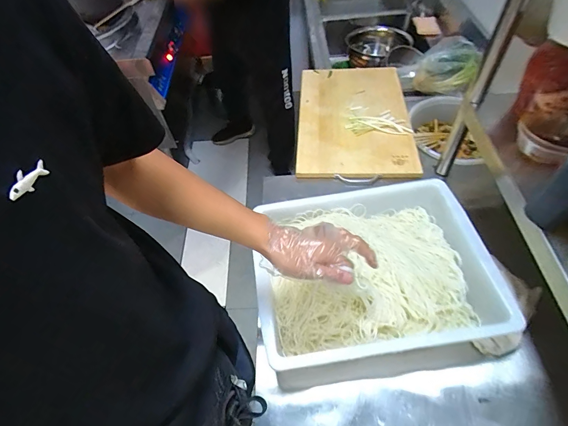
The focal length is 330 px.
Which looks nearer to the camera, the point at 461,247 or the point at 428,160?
the point at 461,247

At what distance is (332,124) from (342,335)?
27.03 inches

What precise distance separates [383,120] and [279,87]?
89.5 centimetres

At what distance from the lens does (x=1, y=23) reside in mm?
227

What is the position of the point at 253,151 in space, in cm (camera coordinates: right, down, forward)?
(-20.8, -41.8, 222.1)

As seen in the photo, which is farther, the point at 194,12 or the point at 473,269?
the point at 194,12

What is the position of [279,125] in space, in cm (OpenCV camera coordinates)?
(-2.9, -55.1, 204.2)

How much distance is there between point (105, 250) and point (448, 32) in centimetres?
161.4

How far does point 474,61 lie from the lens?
1.113 metres

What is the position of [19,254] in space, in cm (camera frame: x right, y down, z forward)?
(-24.5, 3.8, 29.7)

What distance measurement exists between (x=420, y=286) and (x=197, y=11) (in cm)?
175.9

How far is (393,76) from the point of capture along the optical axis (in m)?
1.239

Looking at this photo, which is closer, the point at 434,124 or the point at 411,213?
the point at 411,213

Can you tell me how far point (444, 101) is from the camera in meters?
1.172

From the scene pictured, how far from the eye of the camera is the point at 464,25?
1.243 meters

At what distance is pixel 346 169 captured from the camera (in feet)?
3.084

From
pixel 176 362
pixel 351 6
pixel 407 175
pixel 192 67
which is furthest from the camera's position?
pixel 192 67

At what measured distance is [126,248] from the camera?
0.361m

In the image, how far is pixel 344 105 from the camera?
3.685ft

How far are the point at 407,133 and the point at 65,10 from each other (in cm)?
94.4

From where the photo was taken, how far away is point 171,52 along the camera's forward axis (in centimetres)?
167.1

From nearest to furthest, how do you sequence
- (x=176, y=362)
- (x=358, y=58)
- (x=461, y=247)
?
1. (x=176, y=362)
2. (x=461, y=247)
3. (x=358, y=58)

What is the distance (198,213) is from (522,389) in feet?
2.213
